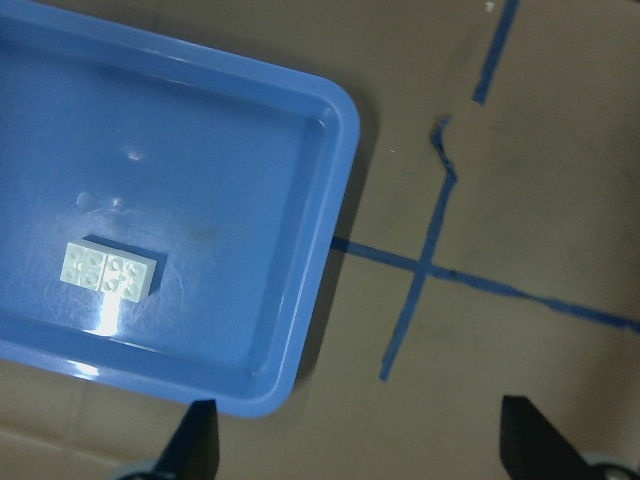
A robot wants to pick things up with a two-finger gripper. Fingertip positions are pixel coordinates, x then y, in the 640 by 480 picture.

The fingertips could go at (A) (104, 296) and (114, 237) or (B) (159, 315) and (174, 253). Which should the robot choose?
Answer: A

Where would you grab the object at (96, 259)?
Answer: [[105, 299], [119, 236]]

